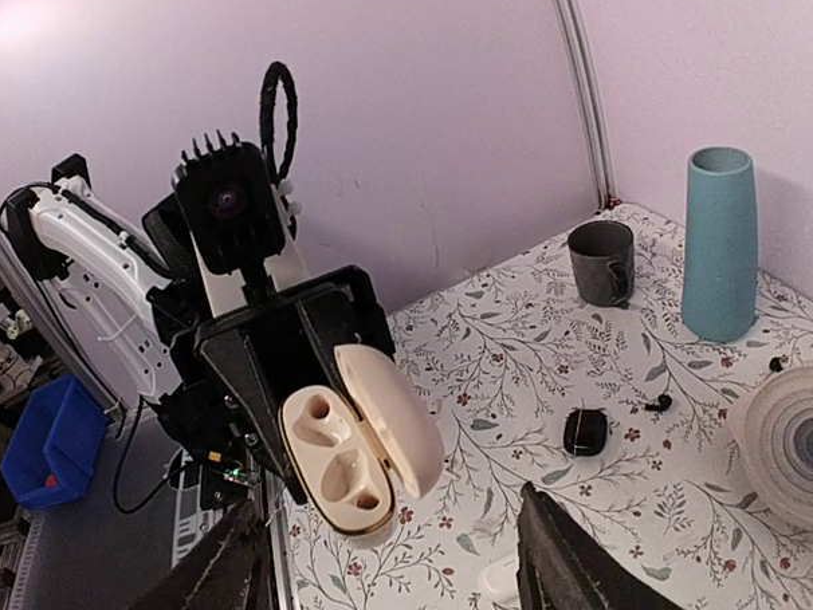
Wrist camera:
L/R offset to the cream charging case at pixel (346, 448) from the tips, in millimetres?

12 left

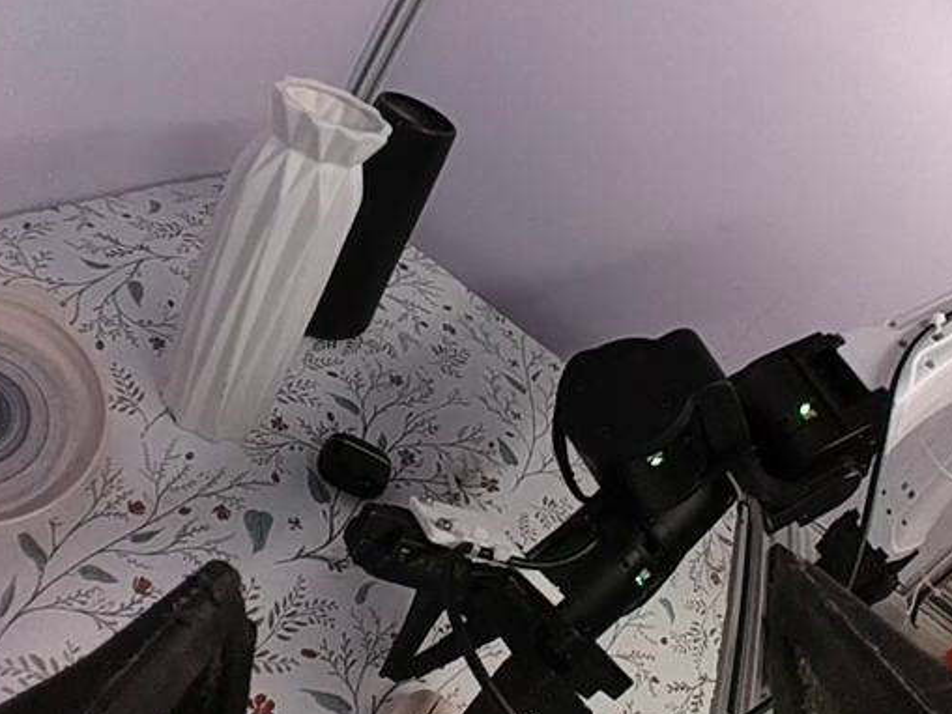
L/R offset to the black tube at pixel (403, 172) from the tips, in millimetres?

82 left

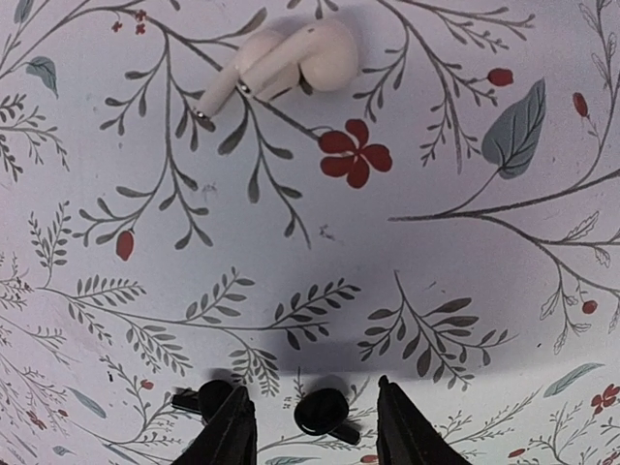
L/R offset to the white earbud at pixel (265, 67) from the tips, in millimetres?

11 left

